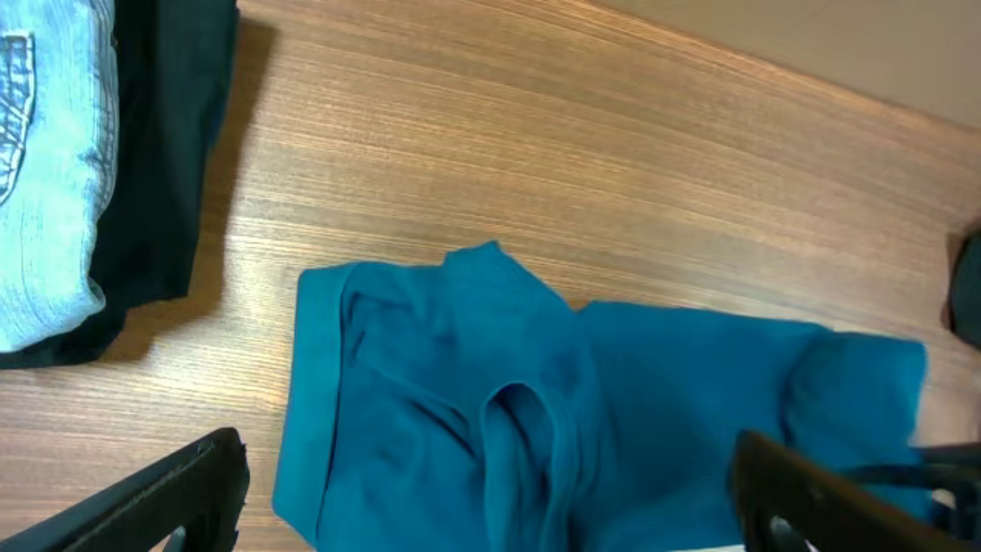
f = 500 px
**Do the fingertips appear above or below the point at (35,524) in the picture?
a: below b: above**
b: above

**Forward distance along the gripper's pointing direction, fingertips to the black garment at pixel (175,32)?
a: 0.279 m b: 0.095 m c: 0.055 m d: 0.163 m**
a: 0.279 m

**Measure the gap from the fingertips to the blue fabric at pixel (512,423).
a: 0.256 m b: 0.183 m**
a: 0.256 m

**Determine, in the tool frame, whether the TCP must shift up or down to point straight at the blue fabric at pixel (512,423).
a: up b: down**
b: down

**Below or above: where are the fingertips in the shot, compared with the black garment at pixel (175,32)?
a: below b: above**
a: below

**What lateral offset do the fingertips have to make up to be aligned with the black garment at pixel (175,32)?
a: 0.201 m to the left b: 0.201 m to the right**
a: 0.201 m to the left

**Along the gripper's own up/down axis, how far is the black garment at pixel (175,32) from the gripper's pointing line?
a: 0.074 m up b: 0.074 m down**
a: 0.074 m up

